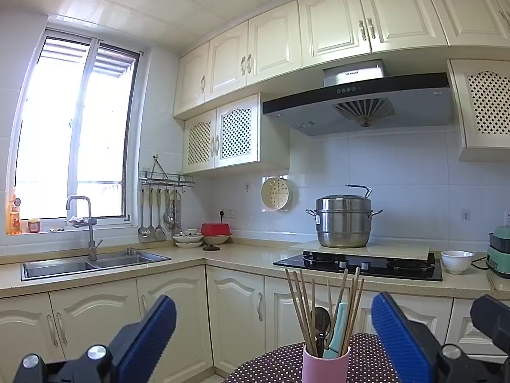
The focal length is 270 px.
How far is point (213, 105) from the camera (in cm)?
151.0
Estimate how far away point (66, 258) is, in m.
1.07
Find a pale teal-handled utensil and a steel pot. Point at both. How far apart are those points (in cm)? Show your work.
Pale teal-handled utensil: at (340, 324), depth: about 41.5 cm
Steel pot: at (343, 217), depth: about 109.7 cm
Difference in the image plane: about 27.0 cm
Depth difference = 109.7 - 41.5 = 68.2 cm
Total distance = sqrt(difference in the image plane^2 + depth difference^2) = sqrt(27.0^2 + 68.2^2) = 73.4 cm
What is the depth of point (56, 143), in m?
1.09
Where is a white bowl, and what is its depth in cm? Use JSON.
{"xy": [455, 260], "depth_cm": 81.5}
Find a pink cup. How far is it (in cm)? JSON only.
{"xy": [324, 376], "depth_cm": 35.7}
